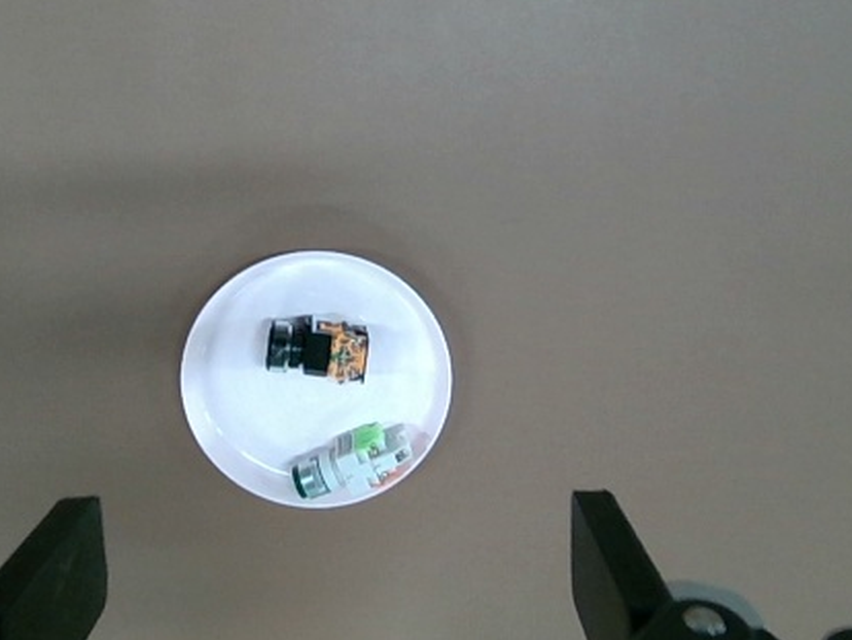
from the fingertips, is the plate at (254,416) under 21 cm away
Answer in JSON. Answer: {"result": false}
